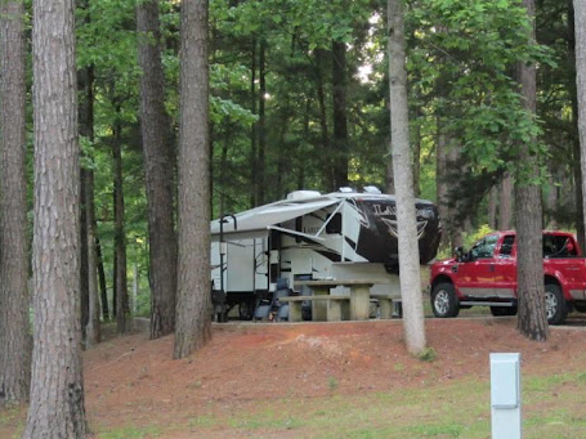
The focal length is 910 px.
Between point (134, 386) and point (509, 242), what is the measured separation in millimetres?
8684

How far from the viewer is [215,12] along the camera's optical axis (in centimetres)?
1957

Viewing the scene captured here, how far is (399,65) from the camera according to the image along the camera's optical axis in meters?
15.7

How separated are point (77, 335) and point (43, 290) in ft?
2.31

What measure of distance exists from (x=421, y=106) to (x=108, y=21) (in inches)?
404

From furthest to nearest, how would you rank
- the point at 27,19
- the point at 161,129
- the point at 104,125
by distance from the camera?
the point at 104,125 → the point at 161,129 → the point at 27,19

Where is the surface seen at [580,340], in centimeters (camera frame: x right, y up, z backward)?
(510, -215, -1619)

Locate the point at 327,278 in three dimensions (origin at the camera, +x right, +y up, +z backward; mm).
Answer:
(781, -1330, -20523)

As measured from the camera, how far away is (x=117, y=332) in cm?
2796

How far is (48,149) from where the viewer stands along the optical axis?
10668mm

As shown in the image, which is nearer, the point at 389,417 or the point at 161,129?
the point at 389,417

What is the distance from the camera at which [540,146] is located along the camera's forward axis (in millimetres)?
16105

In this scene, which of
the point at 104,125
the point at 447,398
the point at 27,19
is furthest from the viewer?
the point at 104,125

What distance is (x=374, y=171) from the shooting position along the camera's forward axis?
31.5 metres

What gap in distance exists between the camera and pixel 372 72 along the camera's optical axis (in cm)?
2992

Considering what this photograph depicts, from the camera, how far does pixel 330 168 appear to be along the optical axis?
29.4 metres

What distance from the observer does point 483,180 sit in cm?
2279

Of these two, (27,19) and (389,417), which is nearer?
(389,417)

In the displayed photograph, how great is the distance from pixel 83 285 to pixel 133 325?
7.93ft

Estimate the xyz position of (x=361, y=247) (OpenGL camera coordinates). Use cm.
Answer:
(150, -62, -2005)

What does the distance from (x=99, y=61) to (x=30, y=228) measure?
1011 cm

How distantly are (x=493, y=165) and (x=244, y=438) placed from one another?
282 inches
